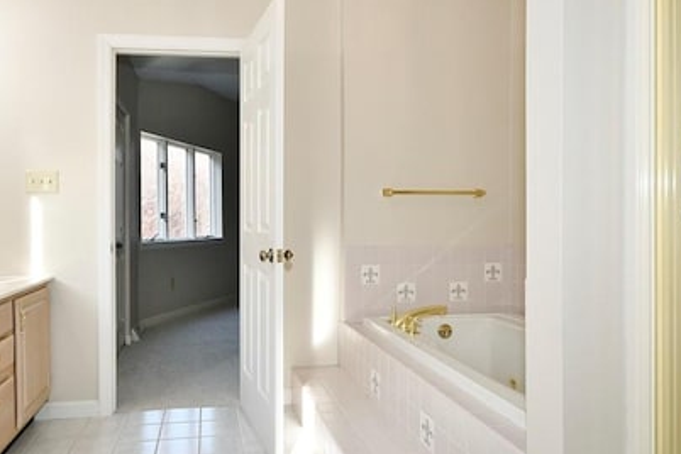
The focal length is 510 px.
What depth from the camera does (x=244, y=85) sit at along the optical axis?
265 centimetres

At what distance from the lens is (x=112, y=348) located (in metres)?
2.70

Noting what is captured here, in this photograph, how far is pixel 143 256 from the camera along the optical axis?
4.84 meters

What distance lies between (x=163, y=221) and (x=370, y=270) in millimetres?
3219

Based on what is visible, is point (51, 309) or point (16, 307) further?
point (51, 309)

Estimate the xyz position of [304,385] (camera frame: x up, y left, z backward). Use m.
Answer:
(-0.78, 0.19, -2.56)

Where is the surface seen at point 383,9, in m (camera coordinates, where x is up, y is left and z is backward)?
(1.21, -0.23, -2.88)

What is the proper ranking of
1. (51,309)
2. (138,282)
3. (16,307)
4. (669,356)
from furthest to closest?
1. (138,282)
2. (51,309)
3. (16,307)
4. (669,356)

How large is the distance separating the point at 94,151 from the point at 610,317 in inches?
97.4

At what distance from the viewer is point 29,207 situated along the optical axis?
2579 millimetres

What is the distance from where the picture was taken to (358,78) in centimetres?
285

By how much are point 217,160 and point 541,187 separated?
18.2 feet

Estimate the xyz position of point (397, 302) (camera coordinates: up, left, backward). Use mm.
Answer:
(-419, -304, -2916)

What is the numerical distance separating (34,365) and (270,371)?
1.18 meters

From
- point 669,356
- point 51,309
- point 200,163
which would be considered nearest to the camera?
point 669,356

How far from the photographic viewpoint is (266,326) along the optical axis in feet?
7.37

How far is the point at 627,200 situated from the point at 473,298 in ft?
6.34

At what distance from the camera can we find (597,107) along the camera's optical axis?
1.12 metres

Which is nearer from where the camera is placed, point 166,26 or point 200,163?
point 166,26

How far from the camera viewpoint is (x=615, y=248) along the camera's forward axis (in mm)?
1139

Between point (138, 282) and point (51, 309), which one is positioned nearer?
point (51, 309)

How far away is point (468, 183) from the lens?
3.03 metres

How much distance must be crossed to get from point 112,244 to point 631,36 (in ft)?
8.08
